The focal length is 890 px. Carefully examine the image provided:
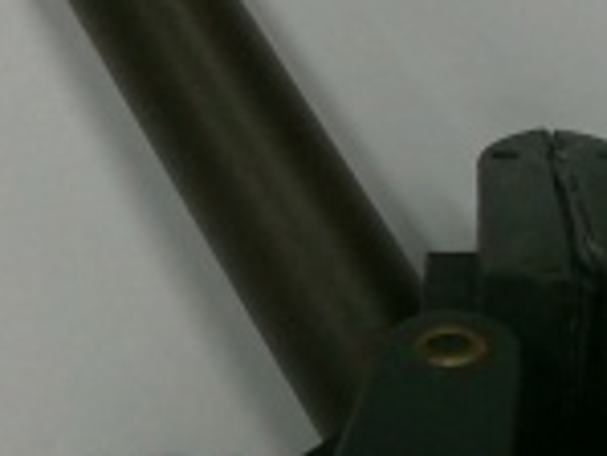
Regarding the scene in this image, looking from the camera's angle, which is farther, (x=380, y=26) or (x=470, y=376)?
(x=380, y=26)

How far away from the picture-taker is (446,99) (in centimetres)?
12.3

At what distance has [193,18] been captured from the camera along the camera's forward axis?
0.099m

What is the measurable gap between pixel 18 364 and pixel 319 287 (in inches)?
1.77

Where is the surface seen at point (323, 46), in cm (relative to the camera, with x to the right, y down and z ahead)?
(0.3, -2.6, 12.5)

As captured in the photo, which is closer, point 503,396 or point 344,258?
point 503,396

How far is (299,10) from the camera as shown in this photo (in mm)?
127

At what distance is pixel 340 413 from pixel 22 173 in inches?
2.26

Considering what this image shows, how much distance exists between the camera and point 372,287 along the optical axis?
0.089 meters

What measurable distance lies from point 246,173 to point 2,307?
0.041 m

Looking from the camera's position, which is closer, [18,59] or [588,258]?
[588,258]

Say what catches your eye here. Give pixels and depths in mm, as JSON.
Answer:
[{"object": "comb handle", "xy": [226, 156], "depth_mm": 95}]

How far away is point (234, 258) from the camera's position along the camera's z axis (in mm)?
95

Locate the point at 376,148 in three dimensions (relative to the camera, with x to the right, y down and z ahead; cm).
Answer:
(1.0, -1.1, 12.1)

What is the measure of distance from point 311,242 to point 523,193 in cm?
2.2

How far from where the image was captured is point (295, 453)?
11.2 cm

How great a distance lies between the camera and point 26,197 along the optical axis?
4.74 inches

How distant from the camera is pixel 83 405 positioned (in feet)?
0.375
